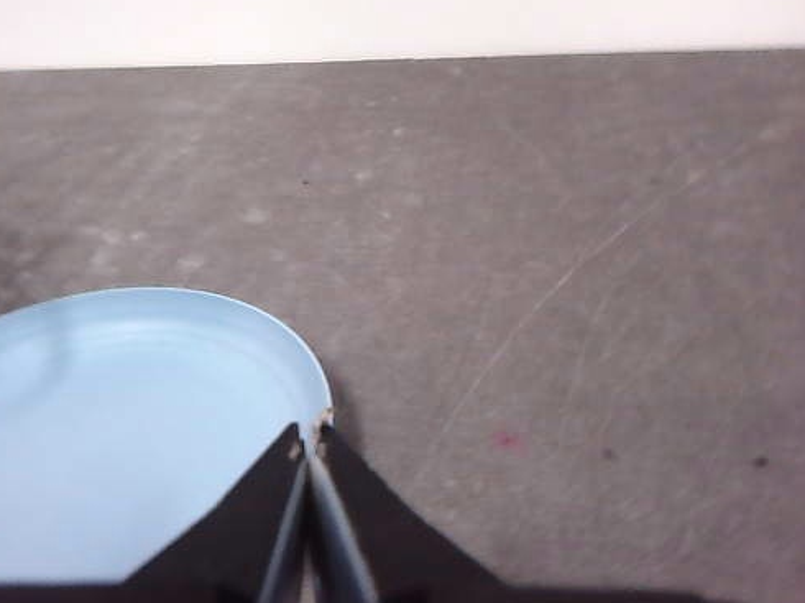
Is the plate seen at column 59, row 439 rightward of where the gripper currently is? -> no
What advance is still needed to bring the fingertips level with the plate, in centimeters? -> 15.8 cm
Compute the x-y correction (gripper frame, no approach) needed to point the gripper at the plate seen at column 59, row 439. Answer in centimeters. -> 10.5 cm left, 9.8 cm down
